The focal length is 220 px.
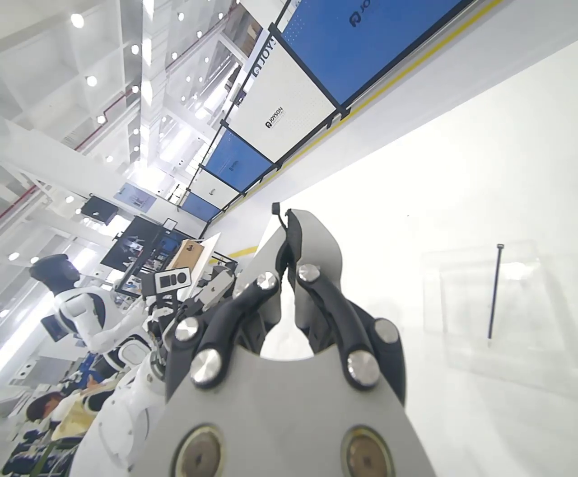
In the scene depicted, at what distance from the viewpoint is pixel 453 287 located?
24.9 centimetres

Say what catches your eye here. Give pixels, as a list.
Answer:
- zip tie (275, 209)

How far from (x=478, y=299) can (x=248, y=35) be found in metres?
6.91

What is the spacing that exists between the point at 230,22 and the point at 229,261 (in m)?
5.93

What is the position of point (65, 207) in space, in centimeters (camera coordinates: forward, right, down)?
(452.3, -520.2, -52.3)

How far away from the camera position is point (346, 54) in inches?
75.08

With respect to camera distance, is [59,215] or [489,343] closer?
[489,343]

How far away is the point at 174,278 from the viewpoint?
32.8 centimetres

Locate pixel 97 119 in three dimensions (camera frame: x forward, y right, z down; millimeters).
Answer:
(4700, -4640, -2612)

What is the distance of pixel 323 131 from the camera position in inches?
99.95

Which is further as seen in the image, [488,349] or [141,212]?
[141,212]

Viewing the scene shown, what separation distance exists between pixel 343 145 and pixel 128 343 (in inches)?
96.34

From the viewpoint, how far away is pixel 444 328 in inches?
9.26

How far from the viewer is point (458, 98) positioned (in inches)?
49.26

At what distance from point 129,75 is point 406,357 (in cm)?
699.0

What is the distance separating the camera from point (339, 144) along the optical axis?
2.09 m

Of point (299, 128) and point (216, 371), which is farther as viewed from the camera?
point (299, 128)

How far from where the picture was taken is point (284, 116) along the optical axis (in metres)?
2.54
